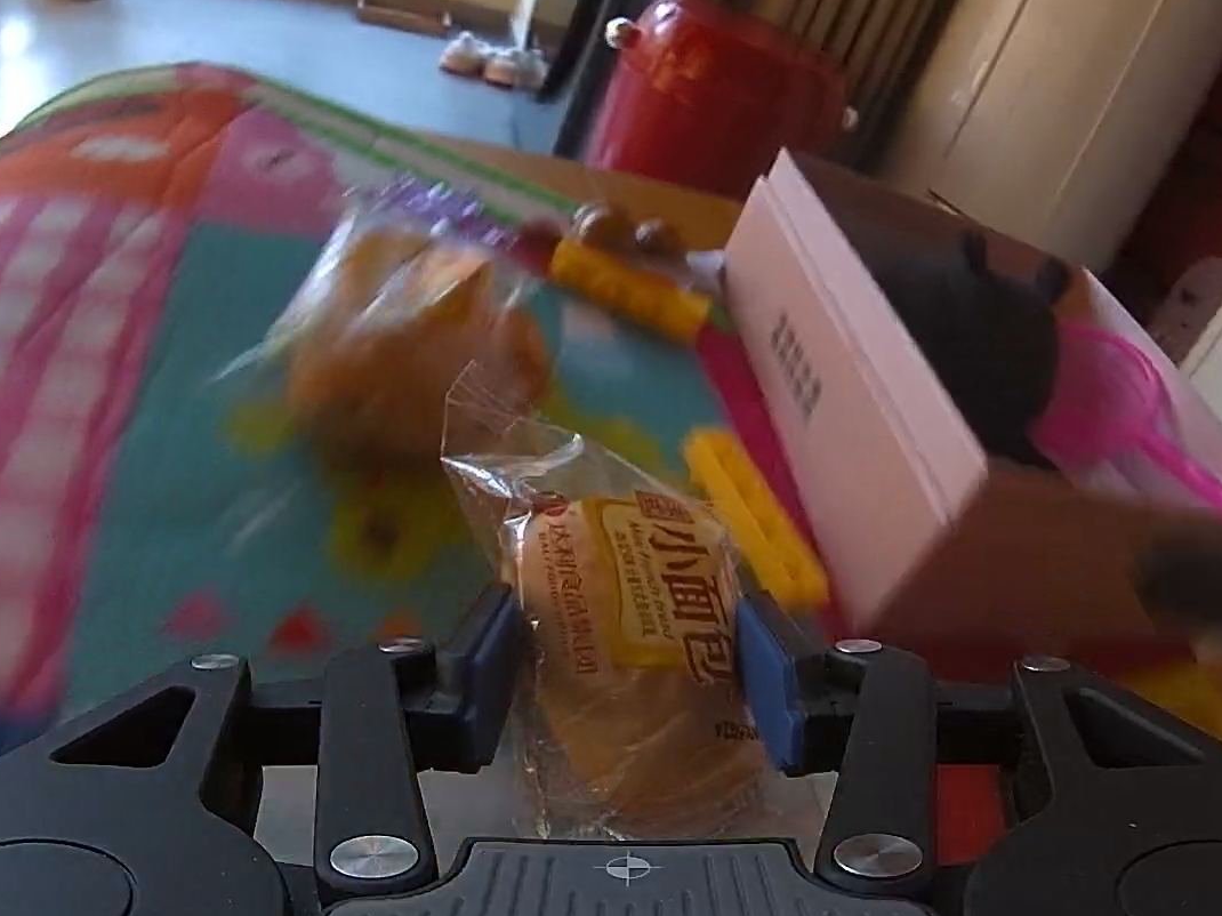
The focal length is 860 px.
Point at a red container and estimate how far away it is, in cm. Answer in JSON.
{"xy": [708, 94], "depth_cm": 86.2}
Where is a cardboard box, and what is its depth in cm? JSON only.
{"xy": [942, 537], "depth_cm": 21.2}
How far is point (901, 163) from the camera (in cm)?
103.5
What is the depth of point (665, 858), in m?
0.062
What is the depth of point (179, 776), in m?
0.066
